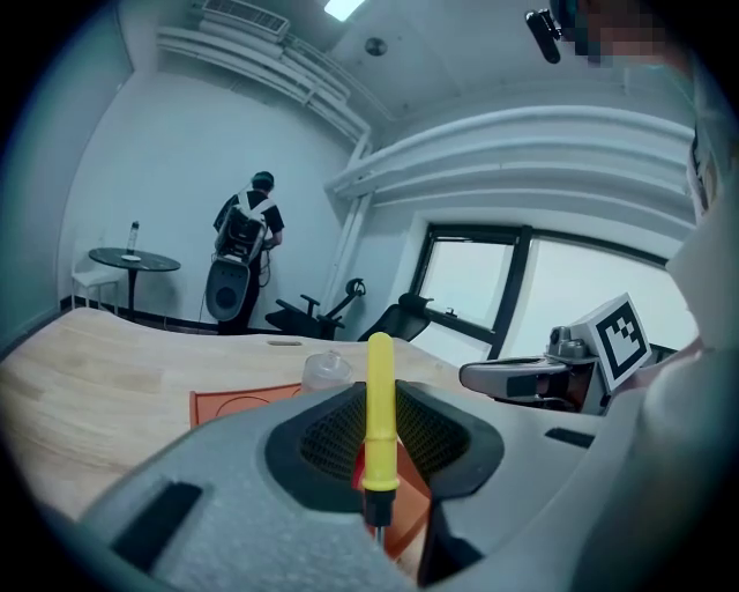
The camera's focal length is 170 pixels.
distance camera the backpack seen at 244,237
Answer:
I'd say 108.3 cm.
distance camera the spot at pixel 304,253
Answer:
I'd say 196.6 cm.
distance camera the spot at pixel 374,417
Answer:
I'd say 9.4 cm.
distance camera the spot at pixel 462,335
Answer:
I'd say 133.2 cm.
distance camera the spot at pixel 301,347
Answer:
I'd say 54.3 cm.
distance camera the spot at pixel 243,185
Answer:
I'd say 133.8 cm.
